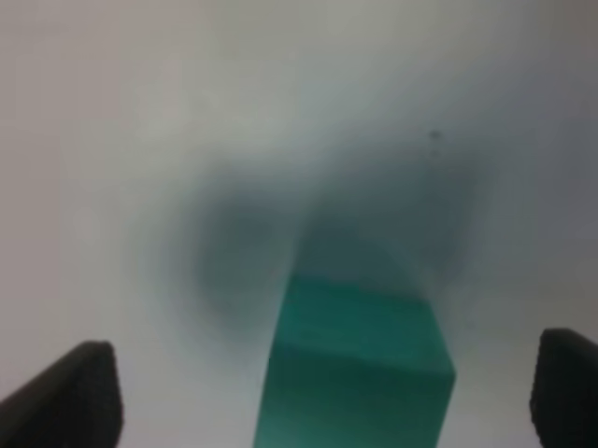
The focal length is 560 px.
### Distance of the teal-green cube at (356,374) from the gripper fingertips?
About 0.009 metres from the teal-green cube at (356,374).

